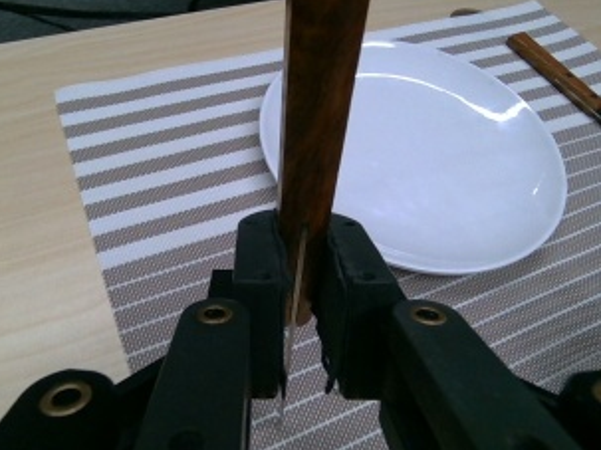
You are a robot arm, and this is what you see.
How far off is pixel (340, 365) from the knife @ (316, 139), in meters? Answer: 0.043 meters.
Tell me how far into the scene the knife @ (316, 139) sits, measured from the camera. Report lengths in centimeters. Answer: 7.7 centimeters.
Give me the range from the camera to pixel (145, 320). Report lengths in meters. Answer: 0.211 meters.
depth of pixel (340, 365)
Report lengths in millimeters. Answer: 83 millimeters.
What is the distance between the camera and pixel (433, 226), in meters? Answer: 0.268 meters.
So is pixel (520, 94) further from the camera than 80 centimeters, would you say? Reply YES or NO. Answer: NO.
